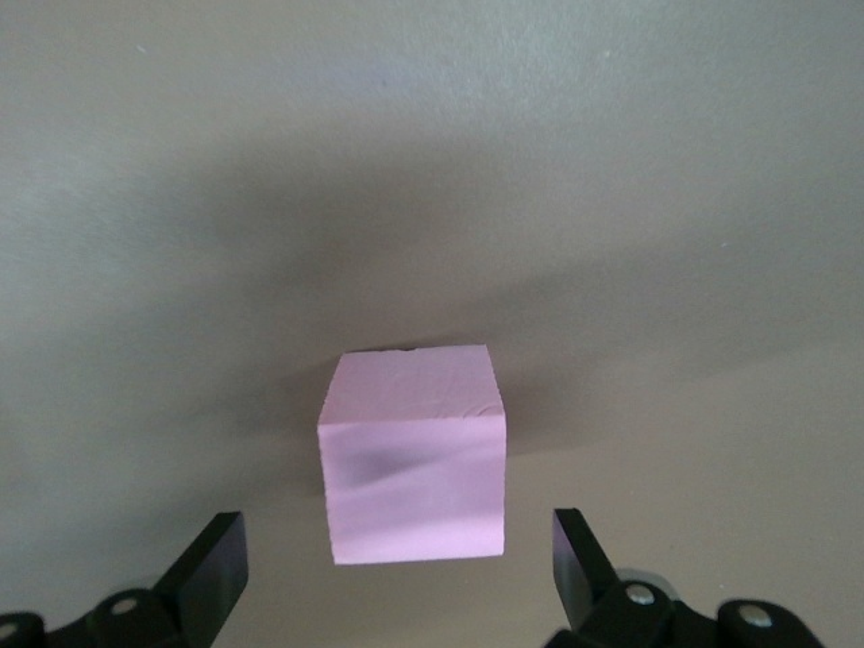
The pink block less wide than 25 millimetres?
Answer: No.
